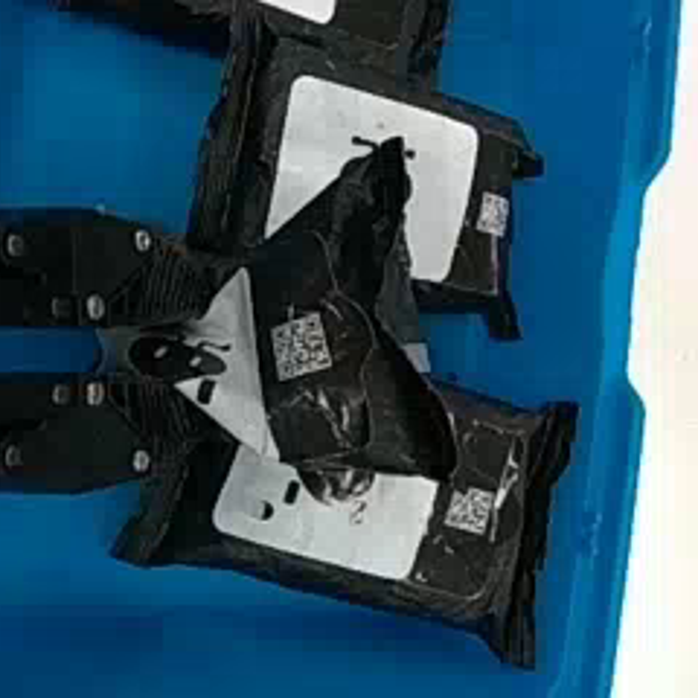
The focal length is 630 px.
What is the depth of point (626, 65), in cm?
23.3
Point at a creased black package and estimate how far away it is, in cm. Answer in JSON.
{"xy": [417, 545], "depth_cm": 19.4}
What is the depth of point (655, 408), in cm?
32.1
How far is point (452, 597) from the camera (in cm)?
19.9
